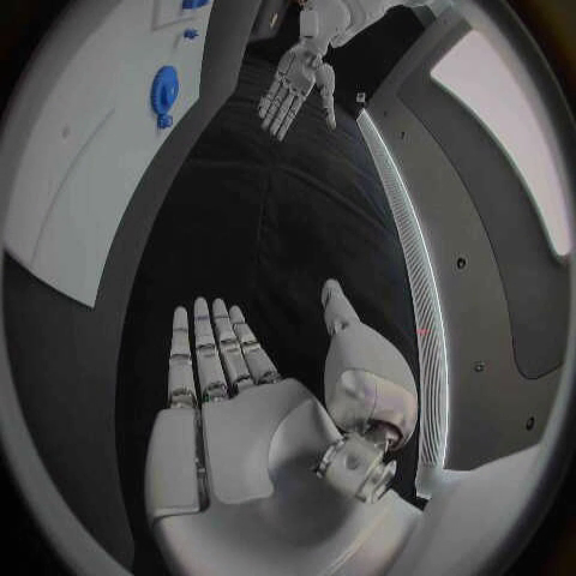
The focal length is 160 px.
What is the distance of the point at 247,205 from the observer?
73.9 centimetres

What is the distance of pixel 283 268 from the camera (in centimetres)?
72.8

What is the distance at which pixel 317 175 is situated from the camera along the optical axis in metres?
1.056

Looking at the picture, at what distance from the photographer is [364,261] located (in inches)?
39.80

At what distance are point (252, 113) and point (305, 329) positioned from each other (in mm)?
1336

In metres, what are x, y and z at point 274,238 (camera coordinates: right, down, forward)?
(-0.047, -0.187, 0.751)

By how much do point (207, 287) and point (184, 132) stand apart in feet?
1.390

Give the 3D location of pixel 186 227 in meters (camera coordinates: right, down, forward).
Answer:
(-0.412, -0.202, 0.588)

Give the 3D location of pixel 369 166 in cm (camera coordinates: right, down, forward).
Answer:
(104.4, -118.9, 159.8)

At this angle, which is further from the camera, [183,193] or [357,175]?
[357,175]

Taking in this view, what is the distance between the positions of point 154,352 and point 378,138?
113.59 inches

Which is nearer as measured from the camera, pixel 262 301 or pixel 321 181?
pixel 262 301

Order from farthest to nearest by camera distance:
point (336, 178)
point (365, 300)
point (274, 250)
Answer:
point (336, 178)
point (365, 300)
point (274, 250)

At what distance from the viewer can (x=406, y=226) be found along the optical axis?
133.1cm

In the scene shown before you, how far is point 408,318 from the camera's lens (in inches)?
42.97

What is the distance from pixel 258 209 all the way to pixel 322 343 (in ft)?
1.976

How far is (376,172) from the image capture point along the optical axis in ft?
5.433

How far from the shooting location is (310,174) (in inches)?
40.27

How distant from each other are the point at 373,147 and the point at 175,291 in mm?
2690

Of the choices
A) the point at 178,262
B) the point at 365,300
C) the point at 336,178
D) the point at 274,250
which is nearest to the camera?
the point at 178,262

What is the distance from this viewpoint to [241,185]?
0.757 metres

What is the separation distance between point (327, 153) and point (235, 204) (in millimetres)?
1035

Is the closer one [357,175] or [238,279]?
[238,279]
